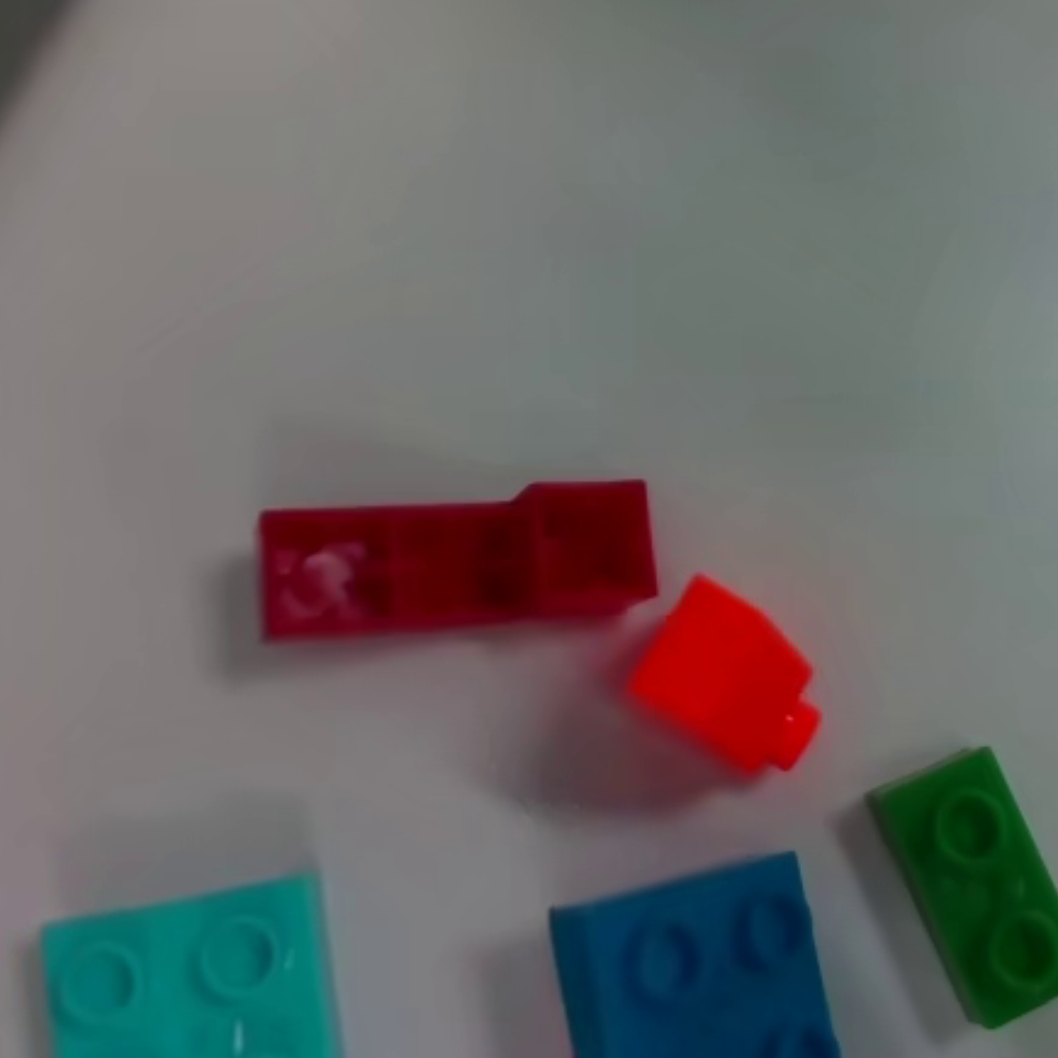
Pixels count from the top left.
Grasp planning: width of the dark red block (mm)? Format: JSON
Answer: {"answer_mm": 16}
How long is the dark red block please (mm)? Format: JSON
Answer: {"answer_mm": 48}
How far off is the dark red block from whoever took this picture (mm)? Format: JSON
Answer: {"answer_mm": 188}
